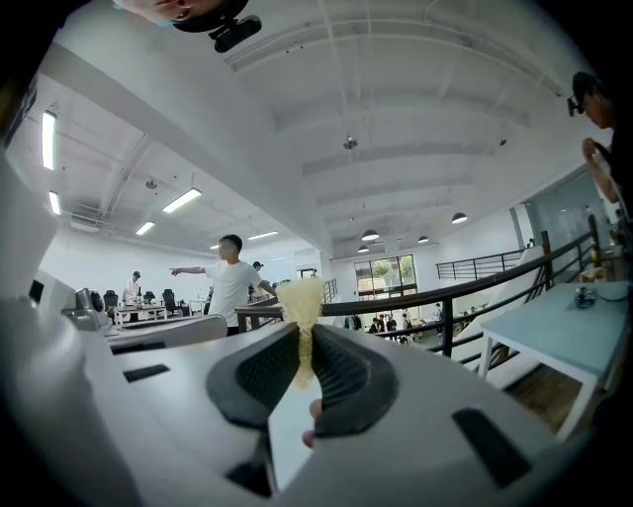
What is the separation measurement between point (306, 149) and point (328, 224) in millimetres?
3251

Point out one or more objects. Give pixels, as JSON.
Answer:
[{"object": "railing", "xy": [448, 290]}]

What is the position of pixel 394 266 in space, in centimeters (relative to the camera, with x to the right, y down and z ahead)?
(364.7, 59.0, 579.2)

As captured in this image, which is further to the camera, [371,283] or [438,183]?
[371,283]

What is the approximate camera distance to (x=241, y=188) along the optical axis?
1.407 m

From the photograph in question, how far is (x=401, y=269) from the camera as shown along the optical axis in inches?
224.35

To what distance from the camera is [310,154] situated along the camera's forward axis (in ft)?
9.002

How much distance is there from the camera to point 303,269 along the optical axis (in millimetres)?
5640

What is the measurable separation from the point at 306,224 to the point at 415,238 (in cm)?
521.3

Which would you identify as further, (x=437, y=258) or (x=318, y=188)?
(x=437, y=258)

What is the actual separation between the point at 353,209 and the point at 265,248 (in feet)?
12.116

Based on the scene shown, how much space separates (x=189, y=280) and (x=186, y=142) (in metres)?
5.789

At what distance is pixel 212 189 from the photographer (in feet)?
9.853

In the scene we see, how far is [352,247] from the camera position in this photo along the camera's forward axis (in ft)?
21.302

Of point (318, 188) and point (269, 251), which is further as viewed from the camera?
point (269, 251)

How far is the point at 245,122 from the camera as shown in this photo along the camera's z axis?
1256 mm

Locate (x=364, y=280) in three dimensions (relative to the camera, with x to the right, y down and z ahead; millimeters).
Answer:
(2425, 1195, 6123)

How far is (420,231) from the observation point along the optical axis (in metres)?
5.493
